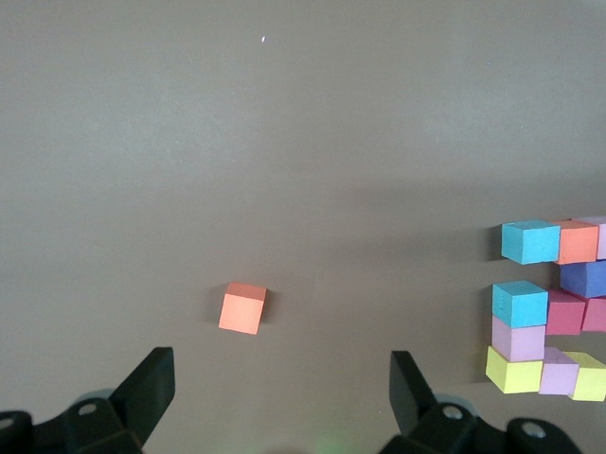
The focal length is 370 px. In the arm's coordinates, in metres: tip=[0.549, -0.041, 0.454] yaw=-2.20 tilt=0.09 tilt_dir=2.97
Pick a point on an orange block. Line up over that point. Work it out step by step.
Orange block: at (242, 303)
Spot straight below the gripper: (289, 223)
Gap right in the picture ≈ -0.077 m
Gap up in the picture ≈ -0.119 m
Picture right, in the arm's axes = (cos(yaw), sin(yaw)) = (cos(-2.20), sin(-2.20)) = (-0.589, -0.808)
Picture up, in the arm's axes = (-sin(yaw), cos(yaw)) = (0.808, -0.589)
Move = gap right · picture right + gap up · picture up = -0.077 · (-0.589, -0.808) + (-0.119) · (0.808, -0.589) = (-0.051, 0.132) m
New position = tip + move = (0.549, -0.041) + (-0.051, 0.132) = (0.498, 0.091) m
Distance to move = √((-0.051)² + 0.132²) = 0.142 m
Lined up to begin with (within 0.02 m)? 0.142 ≥ 0.02, so no
